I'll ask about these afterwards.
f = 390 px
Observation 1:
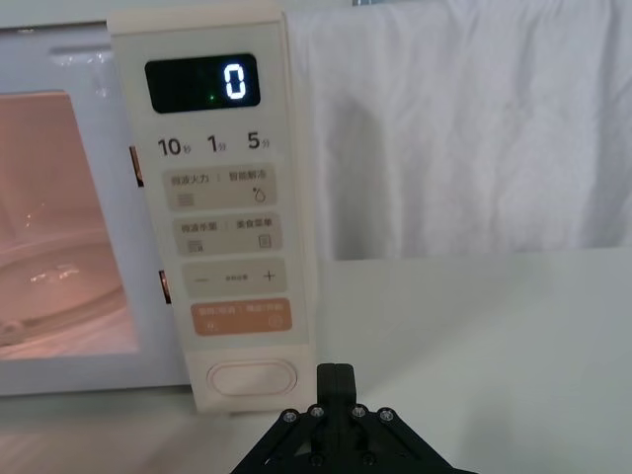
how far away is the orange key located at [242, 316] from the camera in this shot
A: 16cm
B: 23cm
B

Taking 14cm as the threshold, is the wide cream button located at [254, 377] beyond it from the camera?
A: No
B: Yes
B

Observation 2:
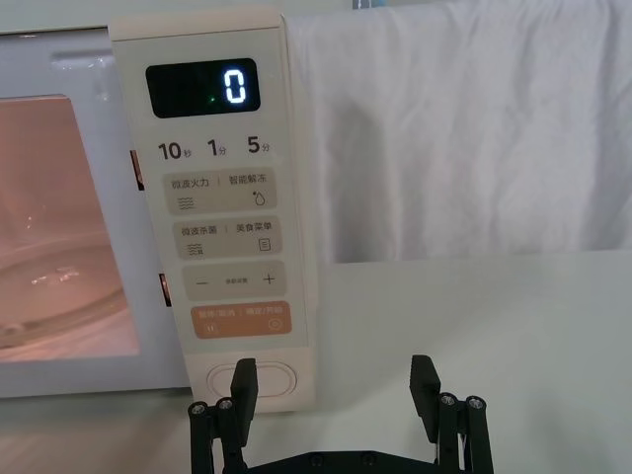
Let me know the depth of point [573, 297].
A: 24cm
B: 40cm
B

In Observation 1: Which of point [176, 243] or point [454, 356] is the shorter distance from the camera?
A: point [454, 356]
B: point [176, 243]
B

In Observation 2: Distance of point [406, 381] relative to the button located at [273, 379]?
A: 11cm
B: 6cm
A

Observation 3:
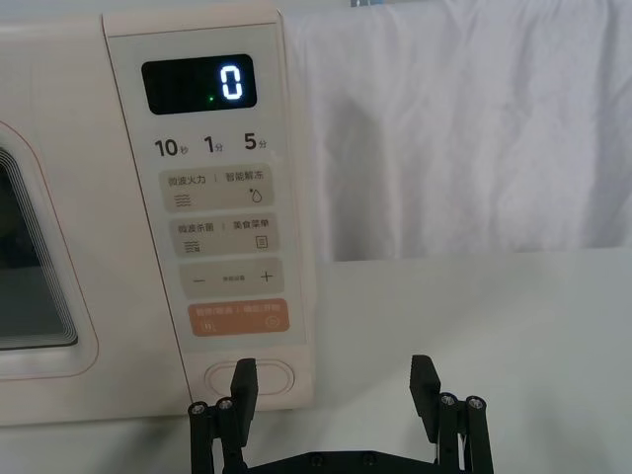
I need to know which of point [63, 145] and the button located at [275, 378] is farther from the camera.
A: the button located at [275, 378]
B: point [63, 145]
A

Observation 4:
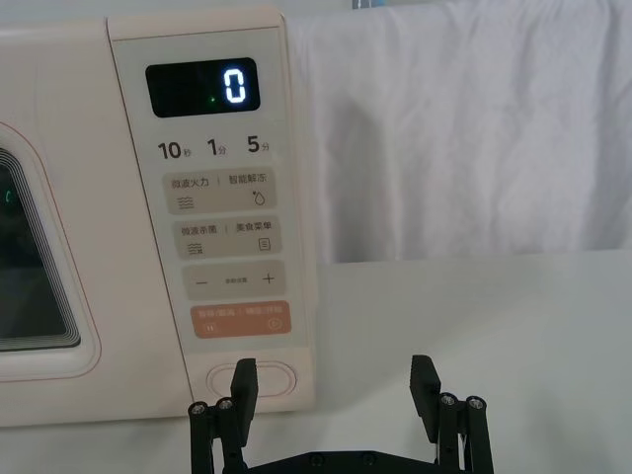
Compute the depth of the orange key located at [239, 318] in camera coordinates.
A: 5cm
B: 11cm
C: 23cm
C

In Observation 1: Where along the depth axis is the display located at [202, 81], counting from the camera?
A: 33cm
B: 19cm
B

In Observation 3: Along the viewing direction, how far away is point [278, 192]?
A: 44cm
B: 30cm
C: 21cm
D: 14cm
C

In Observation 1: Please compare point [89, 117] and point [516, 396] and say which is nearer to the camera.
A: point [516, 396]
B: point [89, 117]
B

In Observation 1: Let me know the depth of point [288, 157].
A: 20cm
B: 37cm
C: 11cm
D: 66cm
A

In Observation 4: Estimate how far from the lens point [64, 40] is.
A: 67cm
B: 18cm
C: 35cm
B

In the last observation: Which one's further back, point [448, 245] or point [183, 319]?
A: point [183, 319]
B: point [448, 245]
B

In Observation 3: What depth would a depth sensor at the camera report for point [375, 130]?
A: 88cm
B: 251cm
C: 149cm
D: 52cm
D

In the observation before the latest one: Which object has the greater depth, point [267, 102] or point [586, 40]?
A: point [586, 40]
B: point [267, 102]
A

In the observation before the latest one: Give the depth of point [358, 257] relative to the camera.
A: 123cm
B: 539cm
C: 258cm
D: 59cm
D

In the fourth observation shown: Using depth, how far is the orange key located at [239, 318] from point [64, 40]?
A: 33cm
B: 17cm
B

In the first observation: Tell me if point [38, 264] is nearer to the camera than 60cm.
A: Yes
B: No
A

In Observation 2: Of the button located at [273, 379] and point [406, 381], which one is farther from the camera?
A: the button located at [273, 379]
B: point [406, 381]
B

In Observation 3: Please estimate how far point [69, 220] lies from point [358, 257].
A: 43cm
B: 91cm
A

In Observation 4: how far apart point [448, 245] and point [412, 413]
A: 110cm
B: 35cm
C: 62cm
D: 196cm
B

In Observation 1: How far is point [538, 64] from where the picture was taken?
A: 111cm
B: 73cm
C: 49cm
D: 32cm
C

